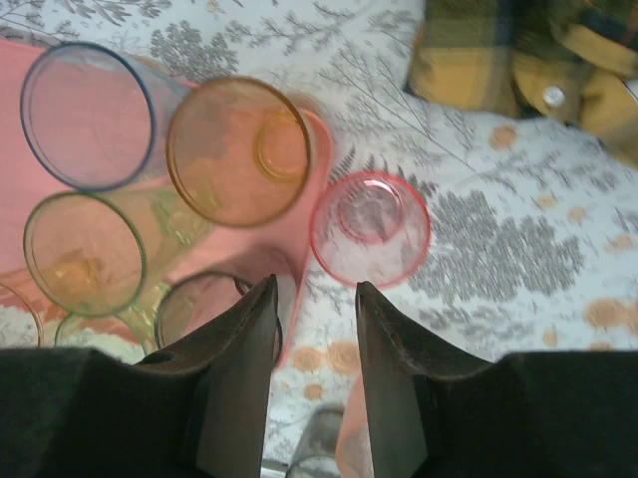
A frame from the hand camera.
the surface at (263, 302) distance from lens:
11.5 cm
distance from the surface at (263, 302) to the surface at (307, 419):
35.3 cm
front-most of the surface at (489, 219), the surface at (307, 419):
the surface at (489, 219)
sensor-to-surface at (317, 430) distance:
37.8 cm
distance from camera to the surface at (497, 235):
34.8 cm
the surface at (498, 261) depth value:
35.3 cm
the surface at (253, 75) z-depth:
34.1 cm
